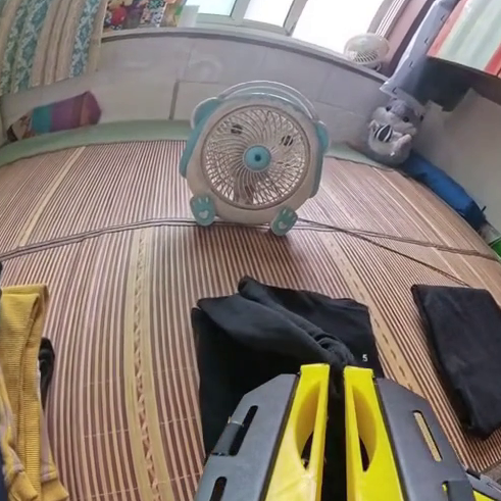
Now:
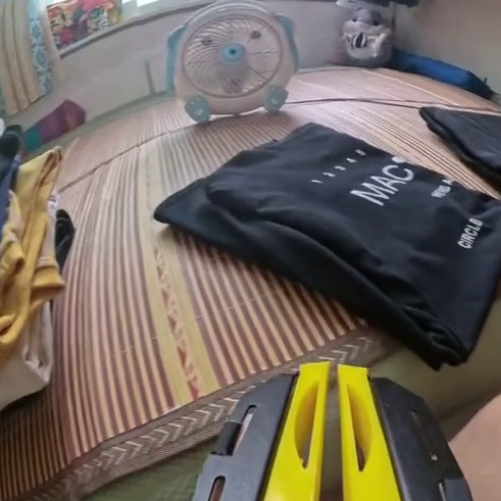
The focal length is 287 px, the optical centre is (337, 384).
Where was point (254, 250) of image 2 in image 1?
hidden
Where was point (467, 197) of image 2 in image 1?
hidden
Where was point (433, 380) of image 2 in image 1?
out of view
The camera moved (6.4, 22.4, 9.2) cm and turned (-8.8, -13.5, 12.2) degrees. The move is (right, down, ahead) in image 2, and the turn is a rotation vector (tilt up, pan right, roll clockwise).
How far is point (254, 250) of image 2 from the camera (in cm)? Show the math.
In image 1: hidden, so can't triangulate
Depth by eye ≈ 26.2 cm
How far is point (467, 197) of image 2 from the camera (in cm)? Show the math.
In image 1: hidden, so can't triangulate
Depth by eye ≈ 32.9 cm
